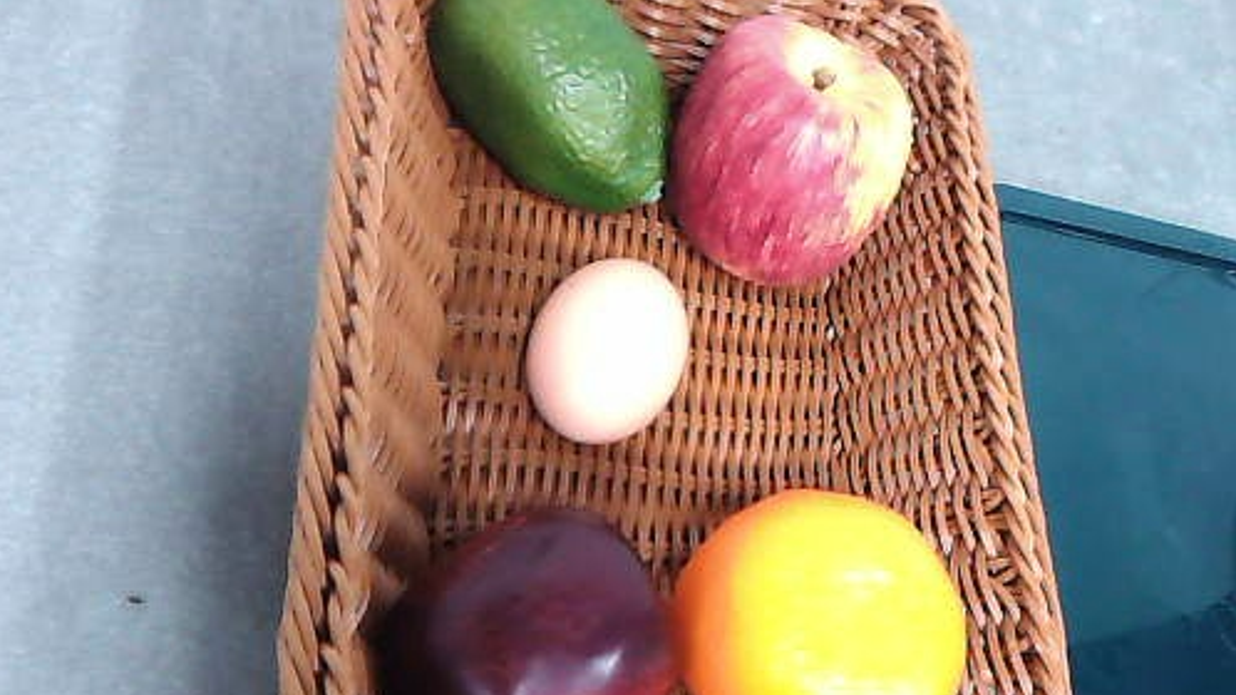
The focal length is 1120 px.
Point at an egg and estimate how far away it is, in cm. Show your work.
Pixel: (611, 336)
Edge pixels: (606, 261), (606, 443)
Size in pixels = 443 - 261 = 182 px
Physical size: about 5.2 cm
Distance from the camera = focal length * physical size / size in pixels = 1120 * 5.2 / 182 = 32.0 cm
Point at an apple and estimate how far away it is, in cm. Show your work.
Pixel: (792, 137)
Edge pixels: (729, 268), (841, 44)
Size in pixels = sqrt((841 - 729)^2 + (268 - 44)^2) = 250 px
Physical size: about 7.3 cm
Distance from the camera = focal length * physical size / size in pixels = 1120 * 7.3 / 250 = 32.7 cm
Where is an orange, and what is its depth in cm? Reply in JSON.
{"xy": [820, 621], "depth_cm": 27.4}
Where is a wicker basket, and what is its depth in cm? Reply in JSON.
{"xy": [874, 385], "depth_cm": 36.5}
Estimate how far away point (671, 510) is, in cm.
33.9
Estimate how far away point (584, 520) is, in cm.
26.8
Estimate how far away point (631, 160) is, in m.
0.33
